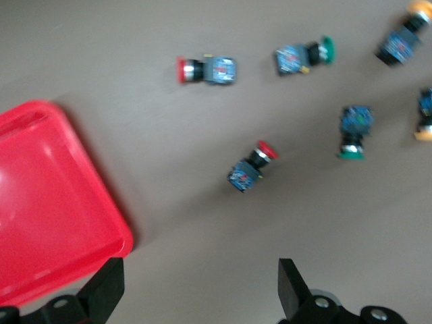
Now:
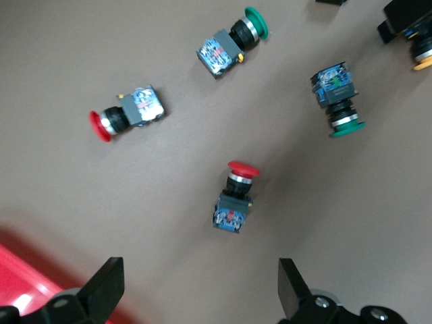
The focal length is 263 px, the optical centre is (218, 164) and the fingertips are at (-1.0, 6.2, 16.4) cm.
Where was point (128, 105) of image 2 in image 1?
[210, 65]
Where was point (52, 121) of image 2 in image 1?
[143, 48]
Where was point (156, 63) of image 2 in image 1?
[241, 43]
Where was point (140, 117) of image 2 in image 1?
[212, 77]
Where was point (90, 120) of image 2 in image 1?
[178, 62]
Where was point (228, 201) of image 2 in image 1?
[246, 167]
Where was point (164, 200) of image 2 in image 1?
[198, 146]
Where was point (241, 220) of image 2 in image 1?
[249, 184]
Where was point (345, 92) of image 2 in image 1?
[361, 129]
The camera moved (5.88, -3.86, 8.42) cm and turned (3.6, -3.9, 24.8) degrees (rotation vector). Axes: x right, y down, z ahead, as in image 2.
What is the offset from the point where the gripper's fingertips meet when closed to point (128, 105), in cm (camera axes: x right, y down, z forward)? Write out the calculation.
Same point in image 1: (210, 65)
Lens distortion: small
With the camera's turn undone = (210, 65) rotated by (-3.6, 3.9, -24.8) degrees = (191, 92)
Shift in x = 191 − 128 = 63 px
Pixels from centre = 191 − 218 = -27 px
Depth = (focal length × move right − pixels from centre × move ahead) / shift = (263 × 5.88 − (-27) × 8.42) / 63 = (1546.44 − (-227.34)) / 63 = 1773.78 / 63 = 28.2 cm
Right of the camera = (x − centre x) × depth / focal length = (128 − 218) × 28.2 / 263 = -9.7 cm
Down from the camera = (y − centre y) × depth / focal length = (105 − 164) × 28.2 / 263 = -6.3 cm
Offset = (right, down, depth) − fingertips = (-9.7, -6.3, 28.2) − (-1.0, 6.2, 16.4) = (-8.7, -12.5, 11.8) cm
Is that point where the fingertips would close? no
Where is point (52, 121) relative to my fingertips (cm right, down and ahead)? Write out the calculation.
Same point in image 1: (143, 48)
Lens distortion: small
With the camera's turn undone = (143, 48) rotated by (-3.6, 3.9, -24.8) degrees = (127, 105)
Shift in x = 127 − 52 = 75 px
Pixels from centre = 127 − 218 = -91 px
Depth = (focal length × move right − pixels from centre × move ahead) / shift = (263 × 5.88 − (-91) × 8.42) / 75 = (1546.44 − (-766.22)) / 75 = 2312.66 / 75 = 30.8 cm
Right of the camera ≈ -19.6 cm
Down from the camera ≈ -5.1 cm
Offset = (right, down, depth) − fingertips = (-19.6, -5.1, 30.8) − (-1.0, 6.2, 16.4) = (-18.6, -11.3, 14.4) cm
Is that point where the fingertips would close? no
